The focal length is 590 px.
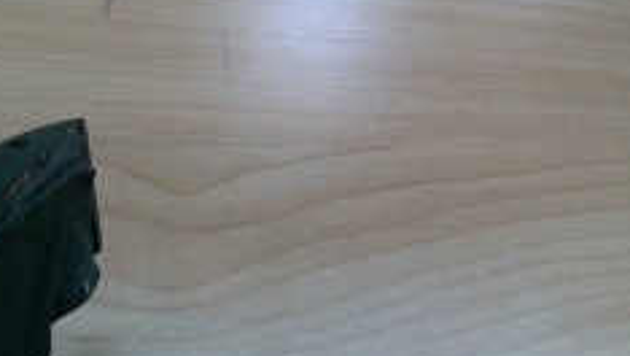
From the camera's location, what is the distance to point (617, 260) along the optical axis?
0.513 ft

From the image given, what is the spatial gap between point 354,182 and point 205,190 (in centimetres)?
3.9

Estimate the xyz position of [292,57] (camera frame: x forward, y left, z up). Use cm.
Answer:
(18.0, 0.7, 3.7)

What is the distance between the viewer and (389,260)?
14.2cm

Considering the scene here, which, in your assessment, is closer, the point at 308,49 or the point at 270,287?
the point at 270,287

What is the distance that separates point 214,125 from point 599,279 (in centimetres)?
10.8

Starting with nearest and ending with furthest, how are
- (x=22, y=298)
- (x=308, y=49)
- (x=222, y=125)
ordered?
1. (x=22, y=298)
2. (x=222, y=125)
3. (x=308, y=49)

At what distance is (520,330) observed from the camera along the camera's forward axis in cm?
13.7

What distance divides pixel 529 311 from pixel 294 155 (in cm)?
6.9

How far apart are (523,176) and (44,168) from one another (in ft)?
0.434

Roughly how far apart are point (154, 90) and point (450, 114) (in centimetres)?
8.8

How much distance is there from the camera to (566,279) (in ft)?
0.490

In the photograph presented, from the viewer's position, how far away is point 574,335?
0.139 meters

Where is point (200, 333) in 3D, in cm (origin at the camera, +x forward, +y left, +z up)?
(12.2, 2.3, -3.1)

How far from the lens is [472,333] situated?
5.30 inches

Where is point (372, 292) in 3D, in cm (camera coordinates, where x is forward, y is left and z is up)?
(13.6, -1.3, -2.6)

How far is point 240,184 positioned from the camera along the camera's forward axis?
147 millimetres

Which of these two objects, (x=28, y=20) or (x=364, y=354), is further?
(x=28, y=20)

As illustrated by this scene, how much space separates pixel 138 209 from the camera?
13.6 cm

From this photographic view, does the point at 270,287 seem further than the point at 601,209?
No

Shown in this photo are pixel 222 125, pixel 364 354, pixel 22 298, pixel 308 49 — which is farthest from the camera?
pixel 308 49

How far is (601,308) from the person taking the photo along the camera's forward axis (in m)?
0.146

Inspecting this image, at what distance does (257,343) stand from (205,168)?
1.83 inches
